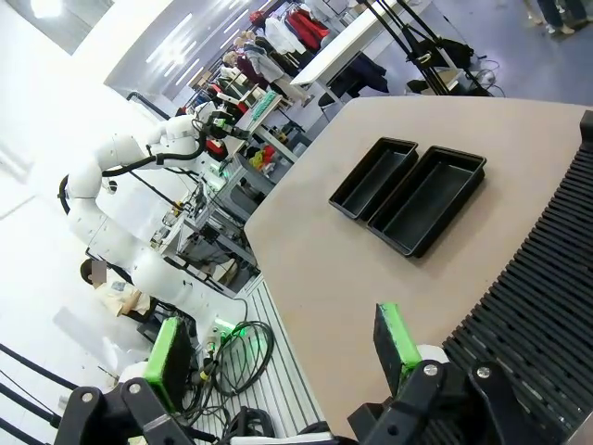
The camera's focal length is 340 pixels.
depth order the surface at (x=517, y=330) vs the surface at (x=176, y=371) - farther ... The surface at (x=517, y=330)
the surface at (x=102, y=40) compared to the surface at (x=47, y=313), nearer ... The surface at (x=47, y=313)
the surface at (x=485, y=44) camera depth ... 2.2 metres
nearer to lens (the surface at (x=235, y=160) / the surface at (x=526, y=198)) ... The surface at (x=526, y=198)
